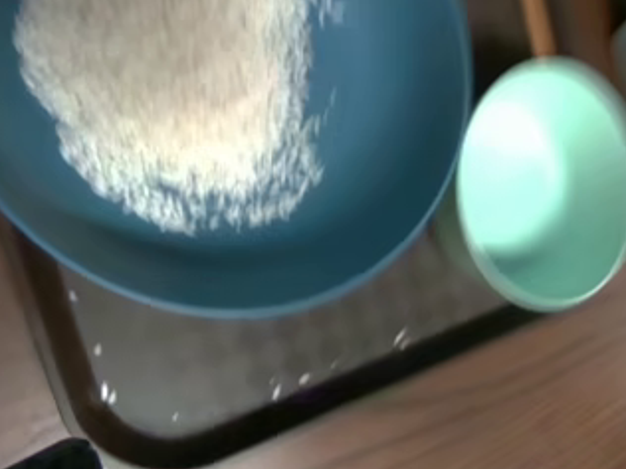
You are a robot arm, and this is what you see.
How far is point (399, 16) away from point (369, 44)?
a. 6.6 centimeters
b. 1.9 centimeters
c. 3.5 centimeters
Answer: b.
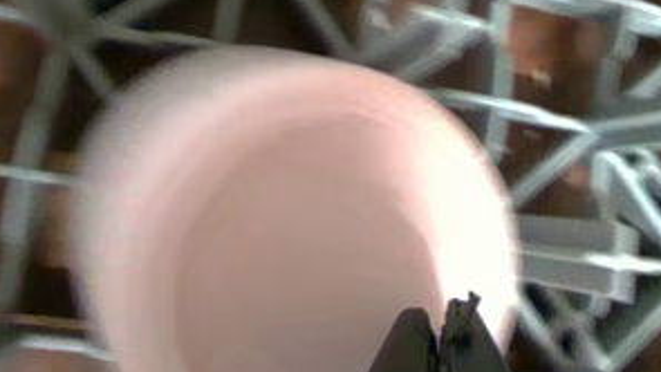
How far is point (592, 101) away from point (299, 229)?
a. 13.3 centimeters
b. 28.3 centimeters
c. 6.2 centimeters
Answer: a.
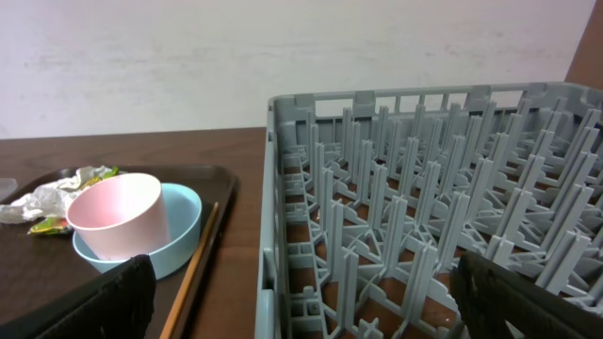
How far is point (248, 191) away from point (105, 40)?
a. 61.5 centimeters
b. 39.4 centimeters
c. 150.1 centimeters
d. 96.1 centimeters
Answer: b.
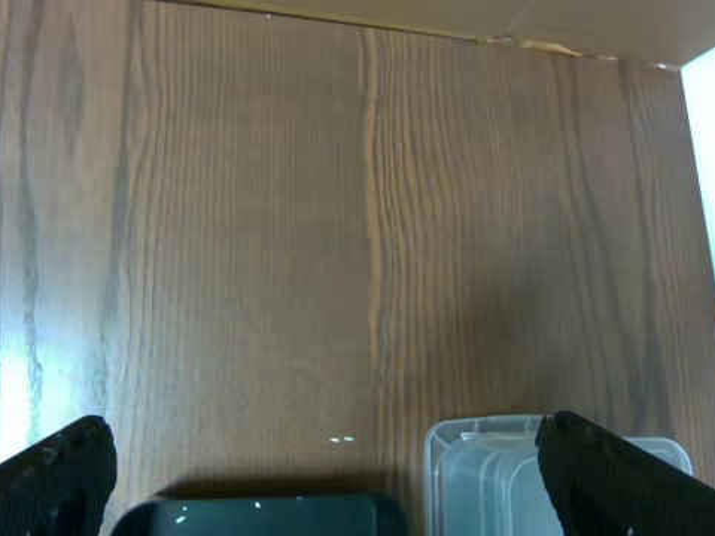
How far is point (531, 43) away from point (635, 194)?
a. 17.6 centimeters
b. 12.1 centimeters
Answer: a.
